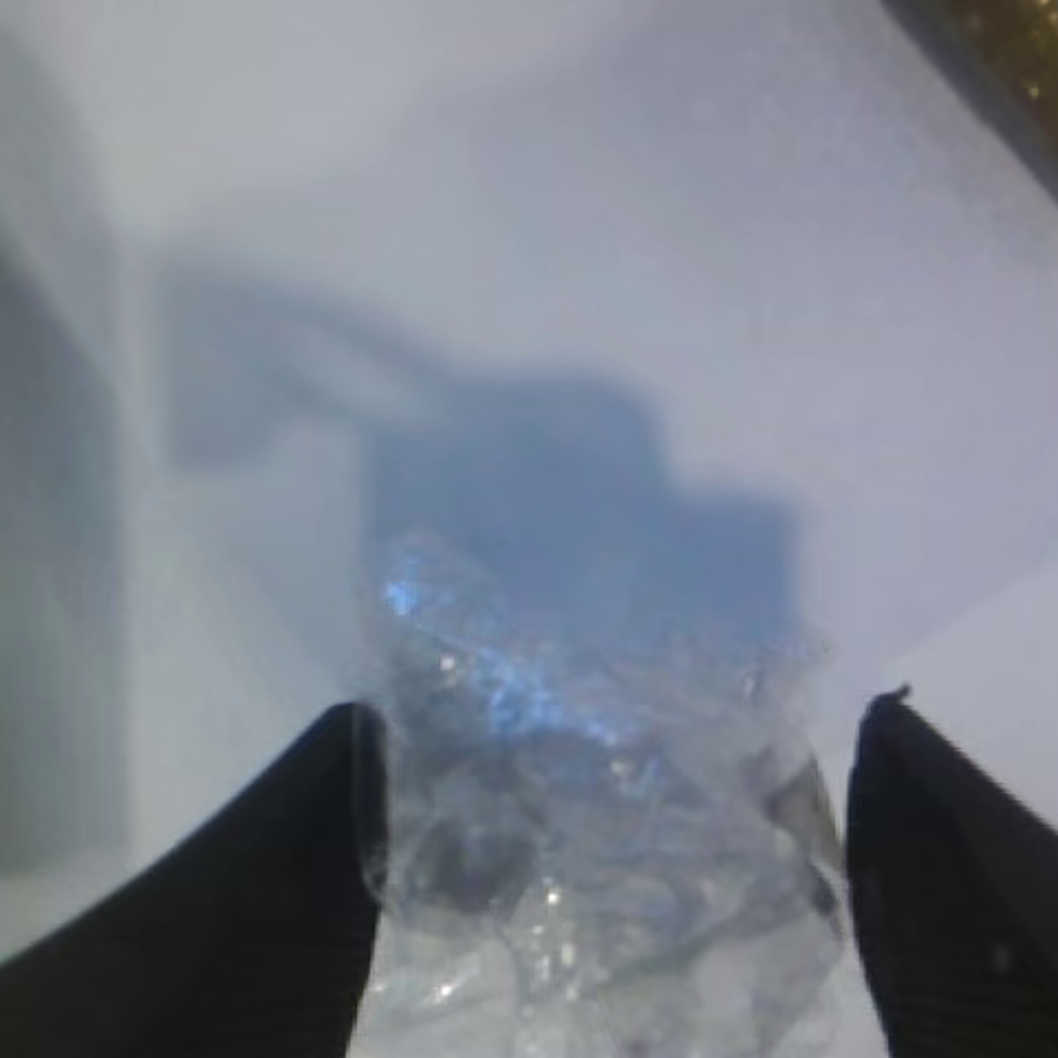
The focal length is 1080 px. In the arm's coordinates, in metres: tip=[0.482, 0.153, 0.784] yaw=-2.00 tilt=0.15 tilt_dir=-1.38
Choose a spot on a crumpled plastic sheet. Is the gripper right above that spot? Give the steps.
Crumpled plastic sheet: pixel (598, 862)
Spot straight below the gripper: (615, 766)
Error right in the picture ≈ -0.003 m
Error up in the picture ≈ -0.009 m
Picture right, in the arm's axes = (cos(yaw), sin(yaw)) = (cos(-2.00), sin(-2.00)) = (-0.416, -0.909)
Picture up, in the arm's axes = (-sin(yaw), cos(yaw)) = (0.909, -0.416)
Move = error right × picture right + error up × picture up = -0.003 × (-0.416, -0.909) + (-0.009) × (0.909, -0.416) = (-0.007, 0.006) m
Target = tip + move = (0.482, 0.153) + (-0.007, 0.006) = (0.475, 0.159) m
Length of the move = √((-0.007)² + 0.006²) = 0.009 m
Lined up (within 0.02 m)? 0.009 < 0.02, so yes
